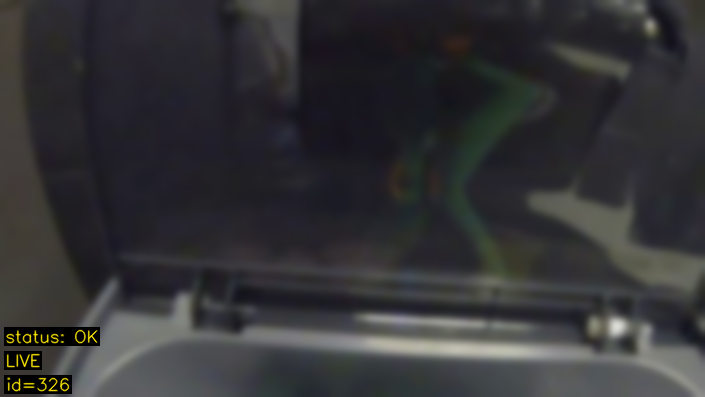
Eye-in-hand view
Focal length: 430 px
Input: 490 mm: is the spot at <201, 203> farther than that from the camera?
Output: no
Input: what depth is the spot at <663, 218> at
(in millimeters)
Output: about 216 mm
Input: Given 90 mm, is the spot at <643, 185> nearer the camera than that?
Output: no
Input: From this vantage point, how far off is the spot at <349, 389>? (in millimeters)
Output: about 202 mm
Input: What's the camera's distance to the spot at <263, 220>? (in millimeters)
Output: about 234 mm
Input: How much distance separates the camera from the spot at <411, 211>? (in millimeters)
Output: about 226 mm
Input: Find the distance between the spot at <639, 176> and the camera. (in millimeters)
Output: about 209 mm
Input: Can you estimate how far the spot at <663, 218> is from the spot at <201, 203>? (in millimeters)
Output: about 274 mm
